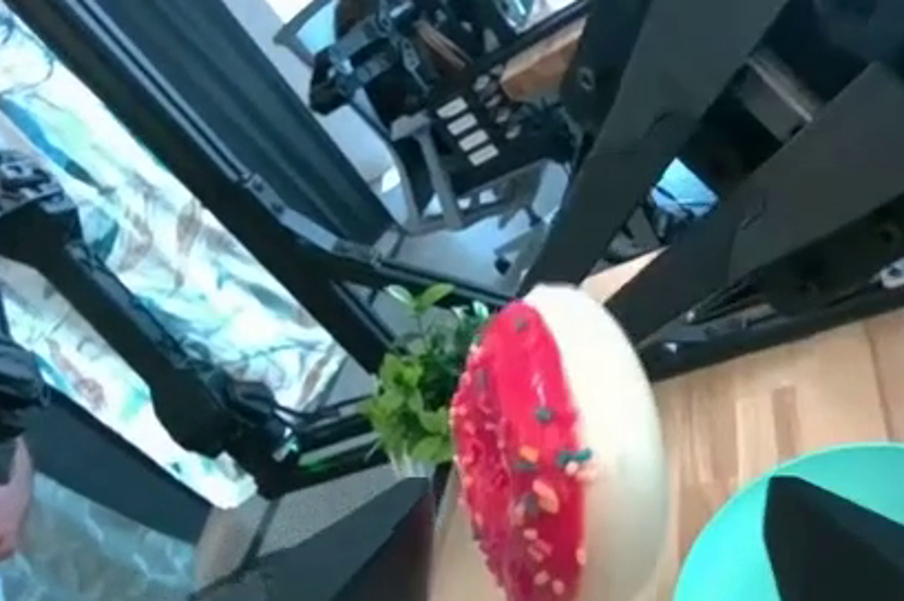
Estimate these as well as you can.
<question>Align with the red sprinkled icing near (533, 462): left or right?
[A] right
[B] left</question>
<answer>[B] left</answer>
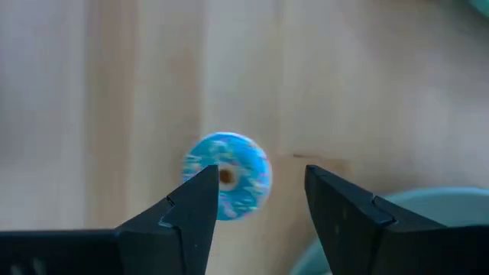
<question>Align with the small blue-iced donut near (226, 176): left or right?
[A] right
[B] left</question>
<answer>[B] left</answer>
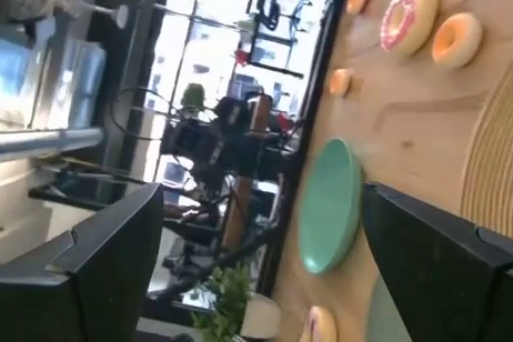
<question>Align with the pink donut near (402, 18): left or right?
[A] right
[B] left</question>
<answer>[A] right</answer>
